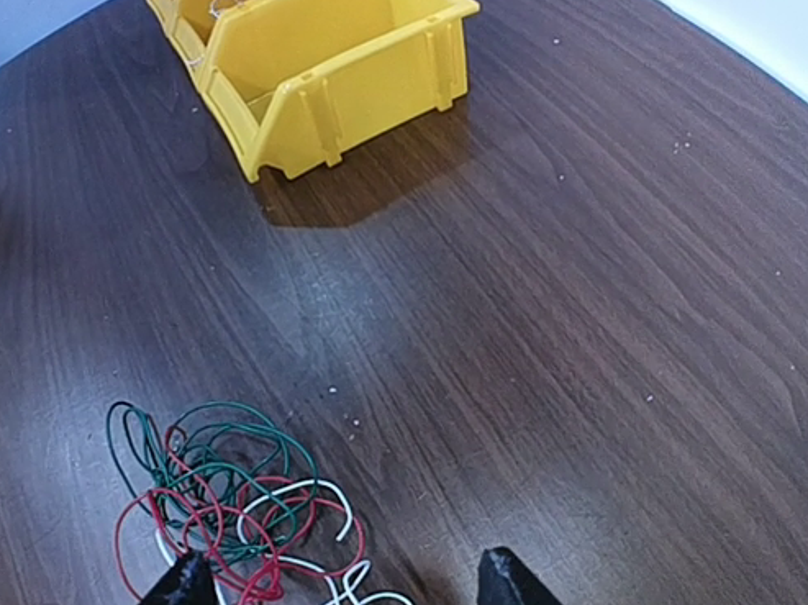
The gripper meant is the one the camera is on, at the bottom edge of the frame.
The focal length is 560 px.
**Should the hand be moved left or right to match up with the yellow bin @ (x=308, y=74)?**
left

**vertical offset, wrist-cam image, gripper line to the yellow bin
[inches] A rough figure will do.**
3 up

**How far should I advance the hand so its fingertips are level with the yellow bin, in inches? A rough figure will do. Leave out the unit.**
11

